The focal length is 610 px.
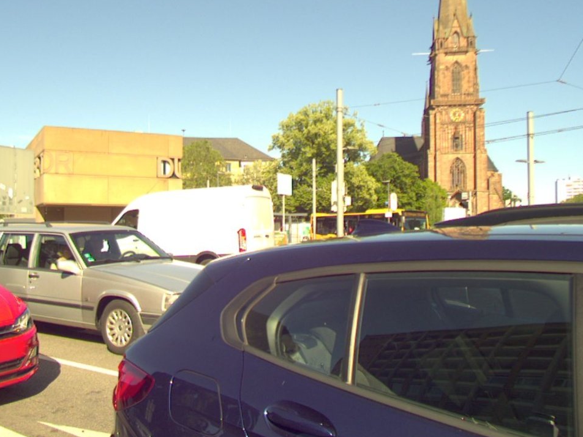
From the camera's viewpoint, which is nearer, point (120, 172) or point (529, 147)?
point (529, 147)

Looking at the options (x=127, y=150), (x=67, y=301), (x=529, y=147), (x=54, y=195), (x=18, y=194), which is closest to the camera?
(x=67, y=301)

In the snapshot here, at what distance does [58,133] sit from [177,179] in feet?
27.0

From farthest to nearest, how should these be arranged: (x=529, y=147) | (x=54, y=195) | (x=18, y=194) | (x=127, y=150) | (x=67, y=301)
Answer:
(x=127, y=150) → (x=54, y=195) → (x=529, y=147) → (x=18, y=194) → (x=67, y=301)

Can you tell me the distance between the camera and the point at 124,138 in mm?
38325

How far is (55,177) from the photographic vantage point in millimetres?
36012

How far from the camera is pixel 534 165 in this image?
3225 centimetres

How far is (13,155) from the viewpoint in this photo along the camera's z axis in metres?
14.1

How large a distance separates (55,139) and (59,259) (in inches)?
1215

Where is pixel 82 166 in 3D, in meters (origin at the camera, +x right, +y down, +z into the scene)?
(-13.09, -3.19, 36.90)

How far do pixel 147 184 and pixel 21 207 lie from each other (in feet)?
81.8

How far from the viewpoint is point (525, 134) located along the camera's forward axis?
32051 mm

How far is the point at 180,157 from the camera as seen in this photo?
132 feet

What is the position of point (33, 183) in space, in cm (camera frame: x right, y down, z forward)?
(-651, -88, 1473)

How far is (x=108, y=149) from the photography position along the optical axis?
3774 cm

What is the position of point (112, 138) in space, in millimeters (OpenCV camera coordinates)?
(-11405, -5028, 37935)

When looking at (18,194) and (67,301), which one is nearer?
(67,301)

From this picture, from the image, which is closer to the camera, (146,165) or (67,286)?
(67,286)

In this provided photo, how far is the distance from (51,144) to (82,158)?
6.81 feet

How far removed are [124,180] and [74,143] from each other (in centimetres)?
387

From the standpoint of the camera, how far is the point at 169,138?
39.9 metres

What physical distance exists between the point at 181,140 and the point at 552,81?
1008 inches

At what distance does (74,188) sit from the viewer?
36.6m
